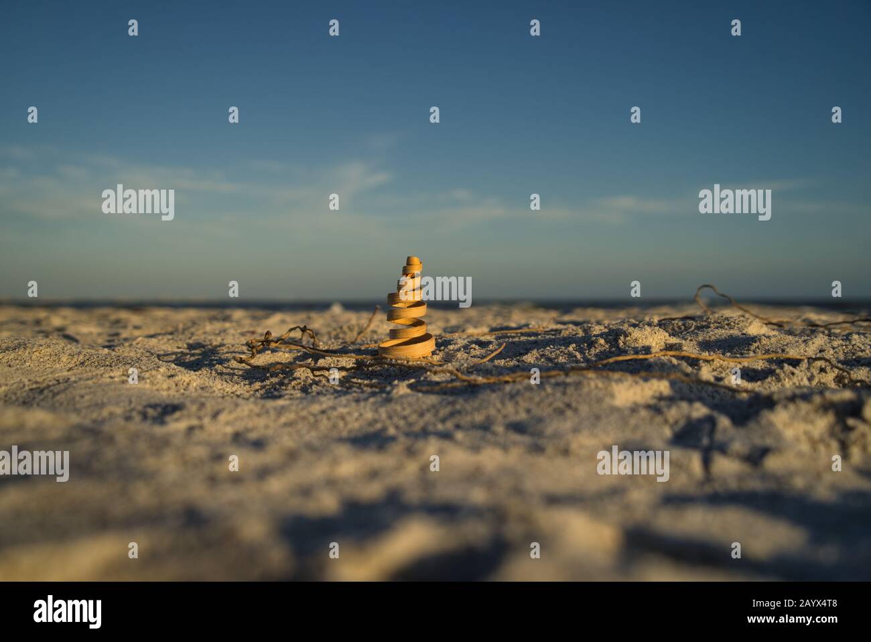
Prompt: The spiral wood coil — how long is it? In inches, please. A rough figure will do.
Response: 4

